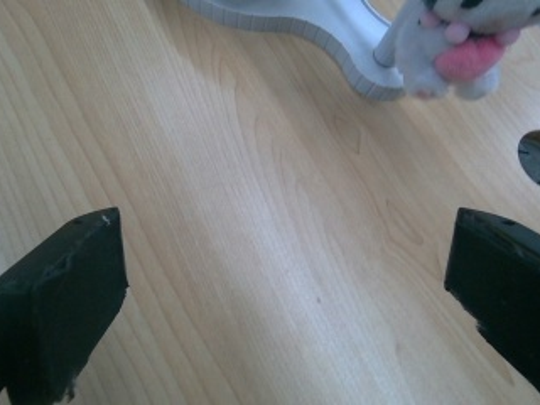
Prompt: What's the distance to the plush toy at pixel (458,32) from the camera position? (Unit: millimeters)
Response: 189 mm

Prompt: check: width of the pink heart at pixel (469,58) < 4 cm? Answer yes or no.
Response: yes

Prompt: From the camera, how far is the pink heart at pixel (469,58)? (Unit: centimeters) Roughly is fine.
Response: 19 cm

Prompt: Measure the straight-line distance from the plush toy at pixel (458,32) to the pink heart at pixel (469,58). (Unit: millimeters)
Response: 15 mm

